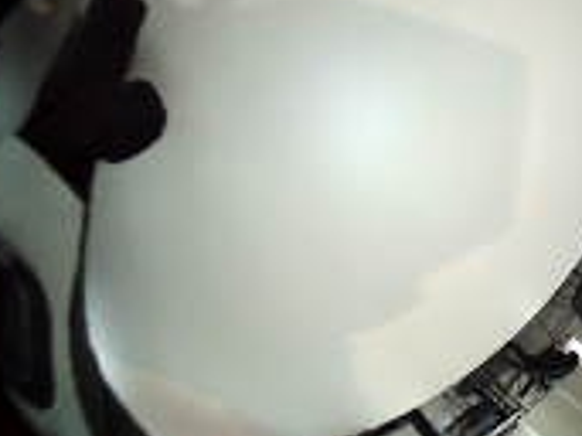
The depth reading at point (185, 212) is 3.3 in.
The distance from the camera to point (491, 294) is 4.9 in.
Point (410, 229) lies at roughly 3.7 in from the camera.
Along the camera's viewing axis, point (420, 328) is 4.7 in out.
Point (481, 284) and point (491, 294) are 0.8 in apart.
